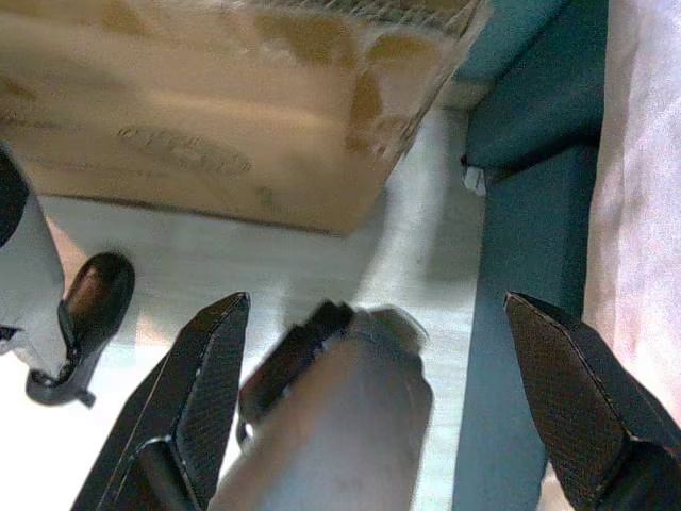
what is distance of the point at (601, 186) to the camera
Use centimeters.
Somewhere near 29.6cm.
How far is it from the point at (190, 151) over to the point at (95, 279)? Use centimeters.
My estimate is 28.9cm.
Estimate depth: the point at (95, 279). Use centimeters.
51.9cm, roughly.
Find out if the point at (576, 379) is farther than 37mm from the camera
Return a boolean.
true
